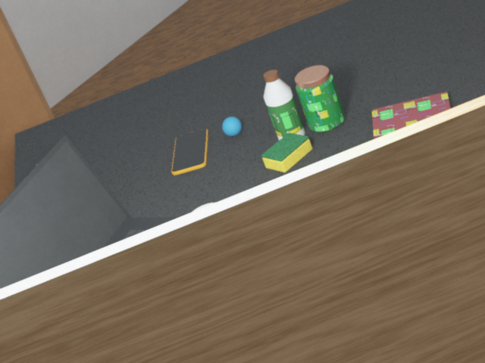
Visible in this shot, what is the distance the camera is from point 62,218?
1.81 metres

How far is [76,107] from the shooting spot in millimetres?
4710

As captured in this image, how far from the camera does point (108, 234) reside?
6.172 feet

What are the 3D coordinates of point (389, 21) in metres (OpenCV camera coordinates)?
(0.358, -0.391, 2.348)

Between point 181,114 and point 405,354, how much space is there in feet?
3.87

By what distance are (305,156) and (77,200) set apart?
462 millimetres

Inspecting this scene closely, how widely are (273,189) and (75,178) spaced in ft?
2.81

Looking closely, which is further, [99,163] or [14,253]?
[99,163]

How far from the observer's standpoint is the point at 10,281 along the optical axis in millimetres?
1680

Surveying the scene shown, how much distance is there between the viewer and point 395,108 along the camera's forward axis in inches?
77.40

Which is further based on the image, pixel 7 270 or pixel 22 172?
pixel 22 172

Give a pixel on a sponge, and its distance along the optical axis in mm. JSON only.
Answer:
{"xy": [286, 152], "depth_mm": 1914}

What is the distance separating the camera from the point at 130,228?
75.04 inches

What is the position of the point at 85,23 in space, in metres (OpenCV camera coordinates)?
(-0.805, -0.813, 4.924)

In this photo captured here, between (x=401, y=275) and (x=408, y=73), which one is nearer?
(x=401, y=275)

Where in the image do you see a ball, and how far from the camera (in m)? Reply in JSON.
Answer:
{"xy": [232, 126], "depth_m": 2.085}

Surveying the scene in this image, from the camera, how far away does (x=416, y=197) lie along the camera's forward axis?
3.681 feet

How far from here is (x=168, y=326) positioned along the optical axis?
1.14 metres

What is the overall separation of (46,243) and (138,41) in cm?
353.9
